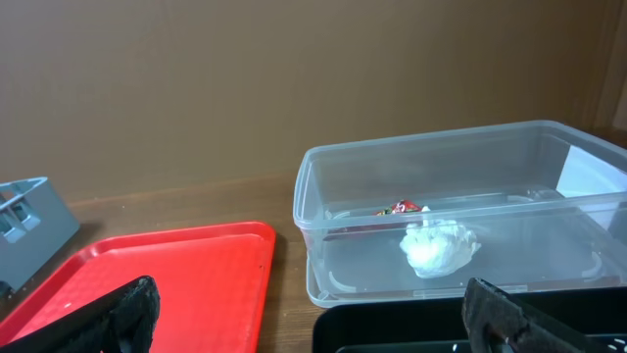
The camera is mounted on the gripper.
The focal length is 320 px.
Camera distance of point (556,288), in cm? 29.8 centimeters
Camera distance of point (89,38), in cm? 53.5 centimeters
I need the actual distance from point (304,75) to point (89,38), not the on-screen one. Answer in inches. 14.6 inches
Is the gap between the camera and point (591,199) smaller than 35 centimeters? Yes
